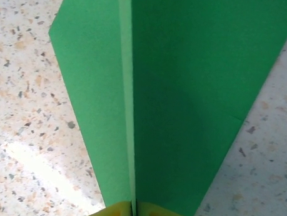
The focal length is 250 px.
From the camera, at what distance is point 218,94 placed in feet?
0.347

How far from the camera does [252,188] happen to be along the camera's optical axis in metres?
0.105

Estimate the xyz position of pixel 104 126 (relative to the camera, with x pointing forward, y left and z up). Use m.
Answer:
(0.113, 0.018, -0.009)

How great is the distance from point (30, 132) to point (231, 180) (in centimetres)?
9.7

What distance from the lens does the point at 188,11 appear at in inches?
4.23

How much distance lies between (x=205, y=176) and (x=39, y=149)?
80 millimetres

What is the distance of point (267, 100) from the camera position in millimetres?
105

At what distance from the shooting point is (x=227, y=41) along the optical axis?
10.5 cm

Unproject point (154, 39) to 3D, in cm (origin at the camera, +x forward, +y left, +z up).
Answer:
(10.9, -0.5, 3.0)

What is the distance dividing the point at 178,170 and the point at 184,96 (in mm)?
33

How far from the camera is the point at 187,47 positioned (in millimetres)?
107

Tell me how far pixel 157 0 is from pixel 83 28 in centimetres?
3.6

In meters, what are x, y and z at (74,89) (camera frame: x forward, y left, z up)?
(0.116, 0.033, 0.009)

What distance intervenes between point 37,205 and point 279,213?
0.365 feet

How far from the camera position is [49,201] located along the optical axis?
0.116 meters

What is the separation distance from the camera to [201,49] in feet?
0.349

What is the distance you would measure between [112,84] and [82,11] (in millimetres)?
37

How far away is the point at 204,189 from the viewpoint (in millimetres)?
106
